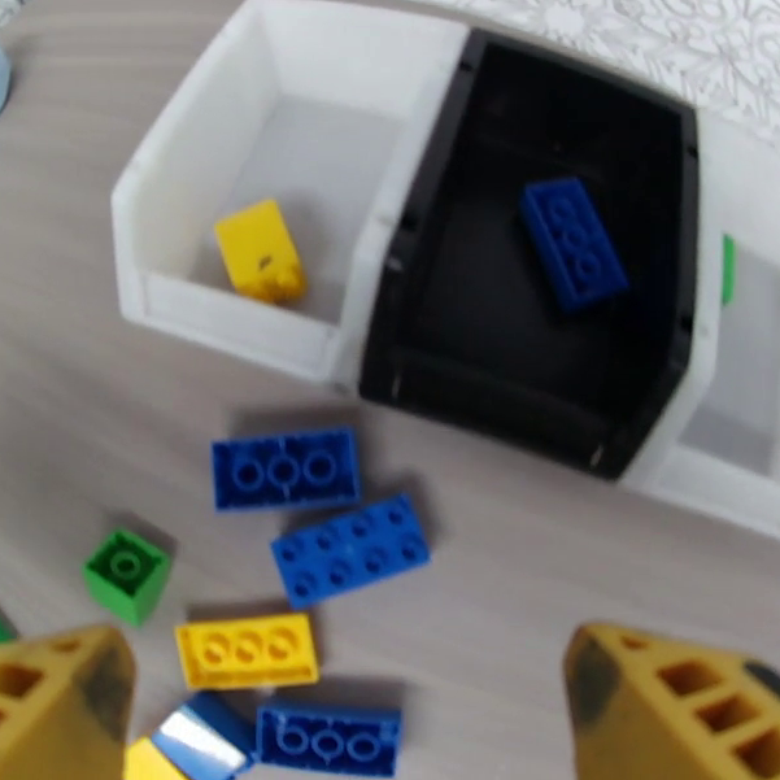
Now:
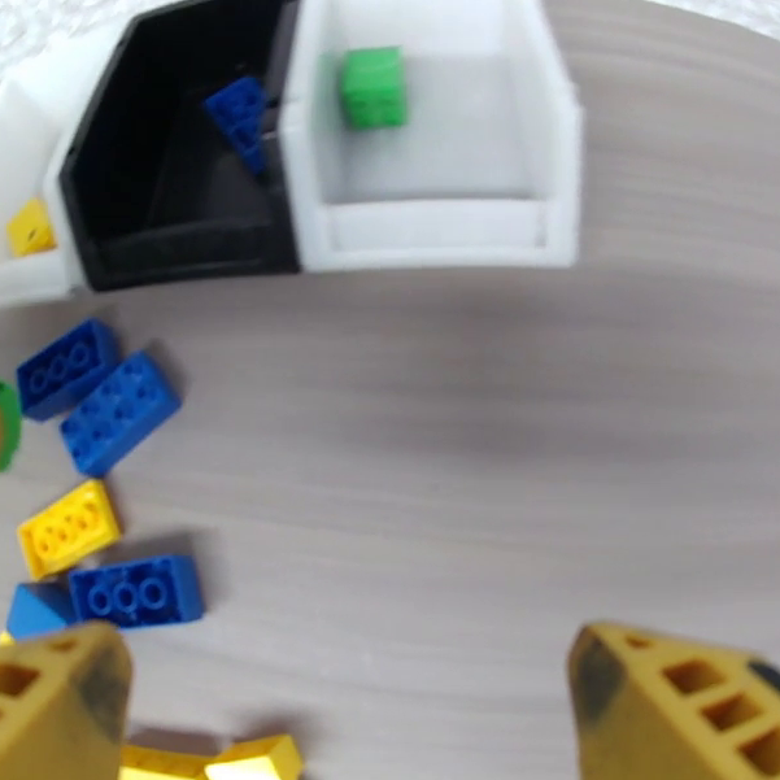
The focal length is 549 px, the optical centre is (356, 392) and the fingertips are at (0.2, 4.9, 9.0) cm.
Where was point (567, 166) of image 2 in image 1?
out of view
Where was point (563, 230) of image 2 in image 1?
out of view
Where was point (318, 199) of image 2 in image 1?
[677, 437]
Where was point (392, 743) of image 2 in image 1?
out of view
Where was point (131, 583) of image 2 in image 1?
[339, 733]
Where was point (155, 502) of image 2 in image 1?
[367, 648]
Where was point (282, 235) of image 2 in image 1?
[624, 451]
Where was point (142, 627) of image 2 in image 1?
[339, 772]
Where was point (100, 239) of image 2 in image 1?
[399, 346]
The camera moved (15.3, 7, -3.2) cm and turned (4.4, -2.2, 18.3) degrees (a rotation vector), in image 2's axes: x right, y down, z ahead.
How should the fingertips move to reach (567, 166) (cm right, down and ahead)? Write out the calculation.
Same point in image 1: out of view, so can't triangulate
Depth by eye ~ 19.0 cm
Right of the camera ~ 8.4 cm
Down from the camera ~ -9.0 cm
Offset = (right, down, depth) - fingertips = (8.4, -9.0, 19.0) - (0.2, 4.9, 9.0) = (8.2, -13.9, 10.0) cm
Is that point where the fingertips would close? no
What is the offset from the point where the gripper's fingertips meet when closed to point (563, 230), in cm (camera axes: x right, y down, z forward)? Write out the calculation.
Same point in image 1: out of view, so can't triangulate
Depth by eye ~ 20.5 cm
Right of the camera ~ 8.5 cm
Down from the camera ~ -6.7 cm
Offset = (right, down, depth) - fingertips = (8.5, -6.7, 20.5) - (0.2, 4.9, 9.0) = (8.3, -11.6, 11.5) cm
Is that point where the fingertips would close? no
